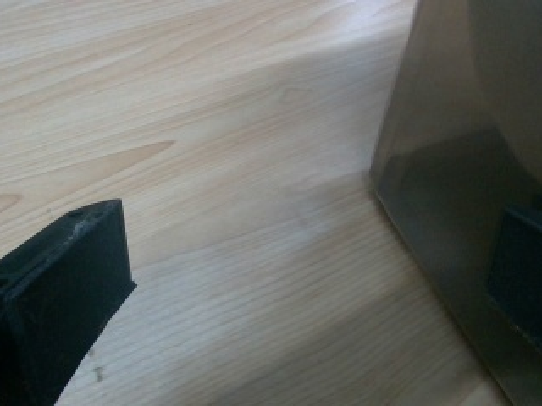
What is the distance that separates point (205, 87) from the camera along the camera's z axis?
21.0cm

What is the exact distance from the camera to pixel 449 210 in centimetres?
11.4

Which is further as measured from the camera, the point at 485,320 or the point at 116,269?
the point at 485,320

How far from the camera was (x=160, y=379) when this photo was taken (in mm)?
126

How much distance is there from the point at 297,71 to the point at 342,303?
0.468 ft

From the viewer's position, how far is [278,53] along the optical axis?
0.231 metres

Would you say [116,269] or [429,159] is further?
[429,159]

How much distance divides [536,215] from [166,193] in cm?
13.9

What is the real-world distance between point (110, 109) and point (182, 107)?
3.8 cm

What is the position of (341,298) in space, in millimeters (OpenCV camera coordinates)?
(28, 38, 145)

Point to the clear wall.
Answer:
(458, 170)

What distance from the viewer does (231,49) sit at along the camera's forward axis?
0.231 m

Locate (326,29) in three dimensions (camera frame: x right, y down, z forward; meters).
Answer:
(0.037, -0.118, 0.248)

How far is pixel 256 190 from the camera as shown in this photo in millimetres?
172

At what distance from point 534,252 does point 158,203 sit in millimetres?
139

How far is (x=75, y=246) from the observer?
72mm

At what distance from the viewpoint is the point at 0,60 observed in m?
0.217

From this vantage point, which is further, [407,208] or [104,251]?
[407,208]
